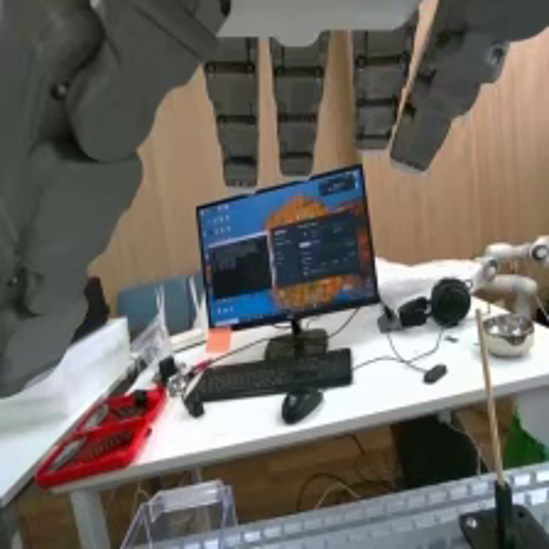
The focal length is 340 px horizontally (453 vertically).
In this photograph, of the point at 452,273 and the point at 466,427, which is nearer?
the point at 452,273

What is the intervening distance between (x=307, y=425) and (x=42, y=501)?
7.202ft

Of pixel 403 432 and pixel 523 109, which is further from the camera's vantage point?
pixel 523 109

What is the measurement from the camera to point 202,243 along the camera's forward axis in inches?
43.47

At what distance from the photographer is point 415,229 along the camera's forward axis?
2.525 m

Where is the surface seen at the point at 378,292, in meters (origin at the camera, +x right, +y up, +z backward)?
(0.302, -0.045, -1.009)

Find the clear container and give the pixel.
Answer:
(185, 513)

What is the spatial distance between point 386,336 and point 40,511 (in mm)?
2202

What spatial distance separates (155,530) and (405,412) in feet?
1.664

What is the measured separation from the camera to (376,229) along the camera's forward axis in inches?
99.15

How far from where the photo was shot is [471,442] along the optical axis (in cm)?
96.8

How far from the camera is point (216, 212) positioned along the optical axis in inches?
43.13

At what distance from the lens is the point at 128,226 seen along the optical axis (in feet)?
8.946

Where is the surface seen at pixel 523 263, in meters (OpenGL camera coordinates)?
(1.919, 0.057, -2.607)

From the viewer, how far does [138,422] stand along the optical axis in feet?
2.662

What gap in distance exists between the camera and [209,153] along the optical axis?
2.690 metres

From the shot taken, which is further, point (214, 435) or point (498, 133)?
point (498, 133)

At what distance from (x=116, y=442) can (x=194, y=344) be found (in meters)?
0.585
